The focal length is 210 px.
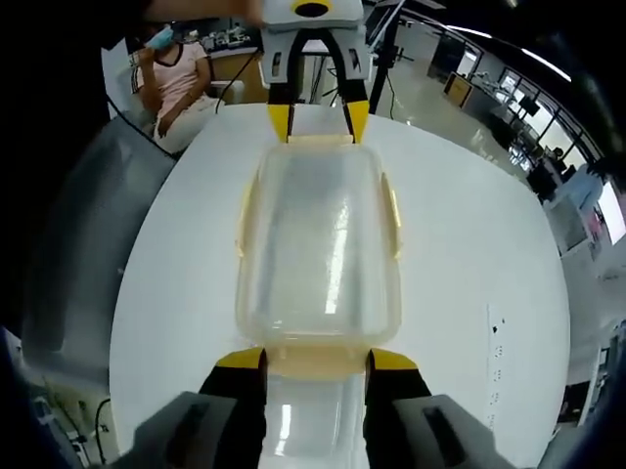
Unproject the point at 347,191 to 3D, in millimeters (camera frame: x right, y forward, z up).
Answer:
(35, 210, 62)

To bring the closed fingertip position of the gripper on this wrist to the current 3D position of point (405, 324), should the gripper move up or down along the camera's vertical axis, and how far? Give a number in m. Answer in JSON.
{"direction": "down", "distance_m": 0.035}

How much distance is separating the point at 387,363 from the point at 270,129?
1.401 feet

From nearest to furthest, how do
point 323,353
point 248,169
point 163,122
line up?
1. point 323,353
2. point 248,169
3. point 163,122

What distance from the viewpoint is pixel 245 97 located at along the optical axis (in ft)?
2.75

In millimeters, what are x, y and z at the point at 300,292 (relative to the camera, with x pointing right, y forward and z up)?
(-12, 177, -37)

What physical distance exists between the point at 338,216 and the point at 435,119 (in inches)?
125.55

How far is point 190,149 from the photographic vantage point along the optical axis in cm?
32.6

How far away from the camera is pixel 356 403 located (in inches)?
7.06

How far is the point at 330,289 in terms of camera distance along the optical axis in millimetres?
177

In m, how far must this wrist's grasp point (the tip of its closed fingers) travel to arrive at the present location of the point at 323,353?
0.02

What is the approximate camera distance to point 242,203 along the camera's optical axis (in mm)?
274

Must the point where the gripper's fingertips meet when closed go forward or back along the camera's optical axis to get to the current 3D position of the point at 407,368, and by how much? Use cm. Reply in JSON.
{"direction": "back", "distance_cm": 4.9}

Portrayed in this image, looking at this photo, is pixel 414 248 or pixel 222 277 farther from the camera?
pixel 414 248

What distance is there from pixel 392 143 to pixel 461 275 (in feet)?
0.99

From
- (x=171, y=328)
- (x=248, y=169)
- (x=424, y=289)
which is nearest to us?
(x=171, y=328)

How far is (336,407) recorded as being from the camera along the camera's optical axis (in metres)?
0.18

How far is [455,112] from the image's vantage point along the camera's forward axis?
2.54 m

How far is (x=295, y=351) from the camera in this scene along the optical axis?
0.11 m

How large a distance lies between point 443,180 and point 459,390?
1.259 ft

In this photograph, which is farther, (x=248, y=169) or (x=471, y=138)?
(x=471, y=138)

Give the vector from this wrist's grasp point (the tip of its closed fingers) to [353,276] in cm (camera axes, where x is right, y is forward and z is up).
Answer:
(2.4, 5.4, 3.2)

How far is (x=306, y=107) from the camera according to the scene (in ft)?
1.36

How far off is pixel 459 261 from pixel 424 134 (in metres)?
0.37

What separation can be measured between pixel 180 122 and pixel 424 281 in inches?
39.83

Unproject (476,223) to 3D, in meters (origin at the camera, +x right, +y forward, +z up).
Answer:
(0.317, 0.309, 0.054)

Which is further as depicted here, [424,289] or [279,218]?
[424,289]
